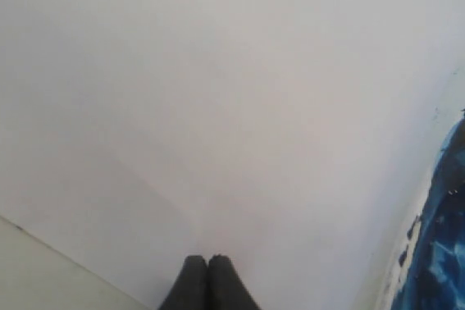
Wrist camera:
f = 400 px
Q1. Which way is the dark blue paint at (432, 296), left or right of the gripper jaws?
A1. Right.

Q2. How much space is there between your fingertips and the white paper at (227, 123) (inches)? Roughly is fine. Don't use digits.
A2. Two inches.

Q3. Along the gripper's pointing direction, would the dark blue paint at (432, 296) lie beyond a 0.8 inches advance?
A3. Yes.

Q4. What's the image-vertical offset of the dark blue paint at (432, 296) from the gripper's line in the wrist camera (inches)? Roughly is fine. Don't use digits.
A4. One inch down.

